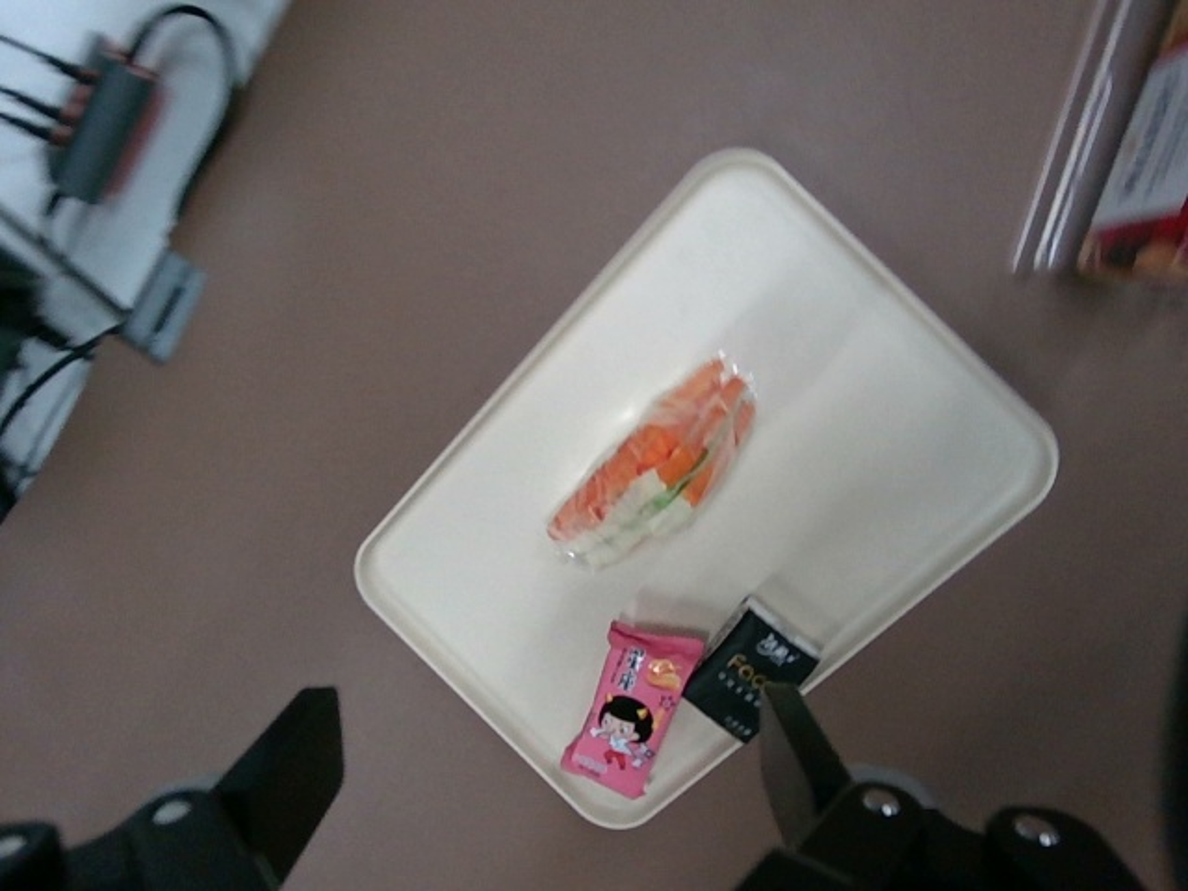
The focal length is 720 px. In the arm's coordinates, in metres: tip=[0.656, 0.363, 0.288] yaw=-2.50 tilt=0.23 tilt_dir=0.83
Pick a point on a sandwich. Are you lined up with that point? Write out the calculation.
Sandwich: at (656, 466)
Spot straight below the gripper: (672, 490)
Offset right in the image ≈ -0.009 m
Offset up in the image ≈ 0.010 m
Image right, in the arm's axes = (cos(yaw), sin(yaw)) = (cos(-2.50), sin(-2.50)) = (-0.801, -0.598)
Image up, in the arm's axes = (-sin(yaw), cos(yaw)) = (0.598, -0.801)
Move = offset right · image right + offset up · image up = -0.009 · (-0.801, -0.598) + 0.010 · (0.598, -0.801) = (0.013, -0.003) m
New position = tip + move = (0.656, 0.363) + (0.013, -0.003) = (0.669, 0.360) m
Distance to move = √(0.013² + (-0.003)²) = 0.013 m
Lined up (within 0.02 m)? 0.013 < 0.02, so yes
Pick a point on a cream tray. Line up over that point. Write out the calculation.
Cream tray: at (873, 448)
Spot straight below the gripper: (672, 490)
Offset right in the image ≈ 0.104 m
Offset up in the image ≈ 0.005 m
Image right, in the arm's axes = (cos(yaw), sin(yaw)) = (cos(-2.50), sin(-2.50)) = (-0.801, -0.598)
Image up, in the arm's axes = (-sin(yaw), cos(yaw)) = (0.598, -0.801)
Move = offset right · image right + offset up · image up = 0.104 · (-0.801, -0.598) + 0.005 · (0.598, -0.801) = (-0.080, -0.066) m
New position = tip + move = (0.656, 0.363) + (-0.080, -0.066) = (0.576, 0.297) m
Distance to move = √((-0.080)² + (-0.066)²) = 0.104 m
Lined up before moving (within 0.02 m)? 0.104 ≥ 0.02, so no
